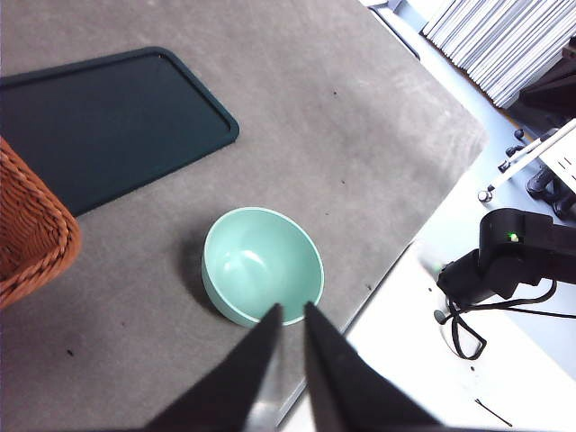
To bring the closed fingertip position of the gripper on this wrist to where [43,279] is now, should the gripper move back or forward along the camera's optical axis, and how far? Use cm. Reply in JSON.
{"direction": "forward", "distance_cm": 14.9}

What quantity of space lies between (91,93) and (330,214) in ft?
1.02

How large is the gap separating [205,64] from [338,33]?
1.181 ft

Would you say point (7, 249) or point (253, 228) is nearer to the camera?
point (7, 249)

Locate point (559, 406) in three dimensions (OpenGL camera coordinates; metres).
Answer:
(0.344, -0.247, -0.530)

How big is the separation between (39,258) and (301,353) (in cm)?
24.5

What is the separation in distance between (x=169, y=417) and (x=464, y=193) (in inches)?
28.83

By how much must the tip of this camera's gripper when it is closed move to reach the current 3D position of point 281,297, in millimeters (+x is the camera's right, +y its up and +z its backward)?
(-15, -52, -289)

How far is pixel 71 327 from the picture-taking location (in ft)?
1.05

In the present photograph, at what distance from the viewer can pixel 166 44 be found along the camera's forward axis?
0.56m

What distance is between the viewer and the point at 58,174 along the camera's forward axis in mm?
379

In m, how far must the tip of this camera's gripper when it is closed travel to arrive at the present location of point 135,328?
0.27

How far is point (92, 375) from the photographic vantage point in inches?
12.18

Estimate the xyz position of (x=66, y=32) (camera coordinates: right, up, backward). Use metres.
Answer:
(-0.268, 0.215, -0.480)

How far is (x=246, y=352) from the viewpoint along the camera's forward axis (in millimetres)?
92

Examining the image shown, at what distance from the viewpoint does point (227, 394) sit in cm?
7.6

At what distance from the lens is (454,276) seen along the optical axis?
53.2cm

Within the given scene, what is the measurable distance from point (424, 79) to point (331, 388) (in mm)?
934

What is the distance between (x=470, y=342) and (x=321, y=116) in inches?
15.10

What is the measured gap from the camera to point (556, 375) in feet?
1.84

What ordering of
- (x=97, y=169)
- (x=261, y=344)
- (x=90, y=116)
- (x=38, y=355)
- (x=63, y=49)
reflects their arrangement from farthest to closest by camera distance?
(x=63, y=49) → (x=90, y=116) → (x=97, y=169) → (x=38, y=355) → (x=261, y=344)

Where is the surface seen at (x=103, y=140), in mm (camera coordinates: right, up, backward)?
(-196, 78, -422)

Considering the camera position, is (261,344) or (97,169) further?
(97,169)

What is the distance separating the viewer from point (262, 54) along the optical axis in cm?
65.5

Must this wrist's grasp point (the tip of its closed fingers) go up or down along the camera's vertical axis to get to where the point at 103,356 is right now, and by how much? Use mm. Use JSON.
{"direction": "down", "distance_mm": 80}

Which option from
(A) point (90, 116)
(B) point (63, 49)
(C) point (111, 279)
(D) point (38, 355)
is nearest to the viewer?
(D) point (38, 355)
